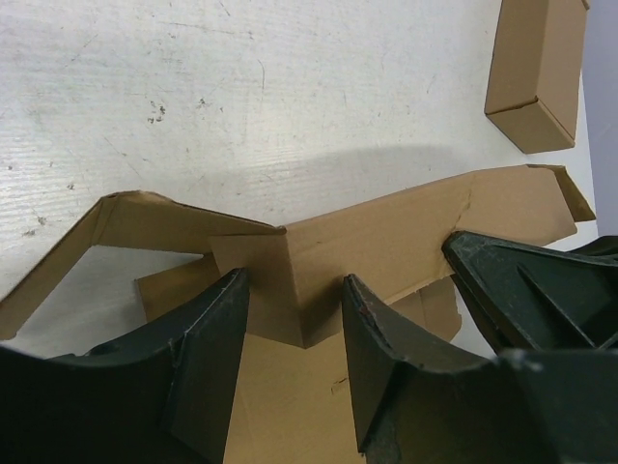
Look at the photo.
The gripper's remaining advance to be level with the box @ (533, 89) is 253 mm.
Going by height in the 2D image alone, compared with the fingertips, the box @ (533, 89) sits higher.
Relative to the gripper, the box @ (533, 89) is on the right.
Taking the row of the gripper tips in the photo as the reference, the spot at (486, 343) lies below it.
